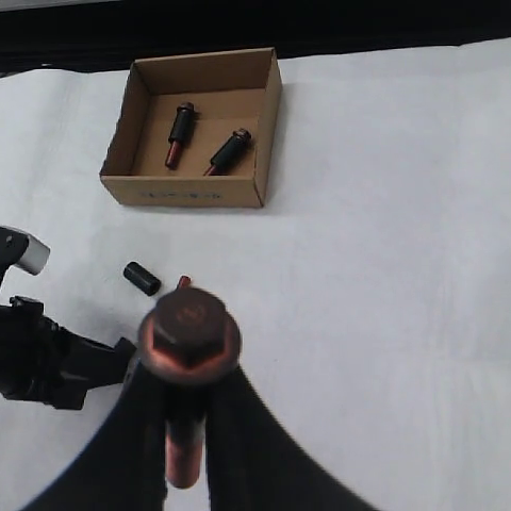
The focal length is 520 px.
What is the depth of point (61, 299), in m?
0.523
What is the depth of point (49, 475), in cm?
44.6
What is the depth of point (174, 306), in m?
0.089
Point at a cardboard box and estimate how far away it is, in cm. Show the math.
Position in the image: (234, 87)
Opposite edges: (117, 126), (274, 128)
Size in pixels = √((274 - 117)² + (128 - 126)²) = 157 px
True size ≈ 16.1 cm
Depth = focal length × true size / size in pixels = 520 × 16.1 / 157 = 53.3 cm
